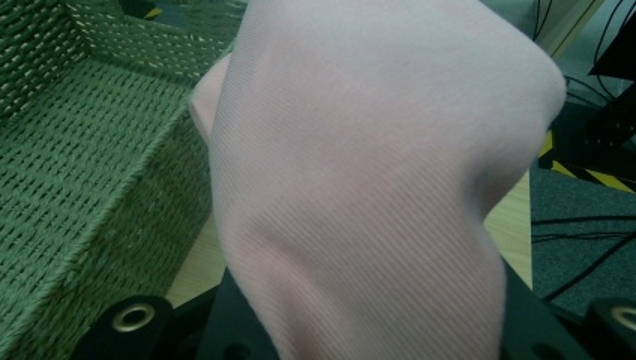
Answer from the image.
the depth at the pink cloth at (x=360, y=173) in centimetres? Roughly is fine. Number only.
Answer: 6
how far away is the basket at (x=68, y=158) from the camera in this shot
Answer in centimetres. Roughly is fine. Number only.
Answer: 33
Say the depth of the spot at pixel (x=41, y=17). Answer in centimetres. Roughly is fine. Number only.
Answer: 35
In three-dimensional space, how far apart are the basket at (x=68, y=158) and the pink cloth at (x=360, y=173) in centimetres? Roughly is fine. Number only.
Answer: 38
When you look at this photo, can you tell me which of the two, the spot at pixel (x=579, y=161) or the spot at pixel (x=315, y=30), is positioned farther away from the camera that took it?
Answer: spot at pixel (x=579, y=161)
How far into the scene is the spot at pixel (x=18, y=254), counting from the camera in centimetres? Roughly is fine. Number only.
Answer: 28
